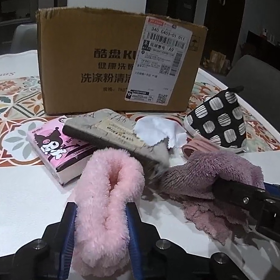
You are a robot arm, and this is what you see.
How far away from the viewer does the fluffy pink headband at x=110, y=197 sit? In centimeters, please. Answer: 12 centimeters
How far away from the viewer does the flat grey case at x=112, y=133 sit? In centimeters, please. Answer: 17 centimeters
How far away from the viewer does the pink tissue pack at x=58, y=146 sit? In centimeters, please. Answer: 17 centimeters
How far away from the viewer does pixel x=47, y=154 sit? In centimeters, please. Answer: 16 centimeters
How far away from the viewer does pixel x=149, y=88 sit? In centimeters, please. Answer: 28 centimeters
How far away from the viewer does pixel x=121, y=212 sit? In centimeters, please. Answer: 11 centimeters
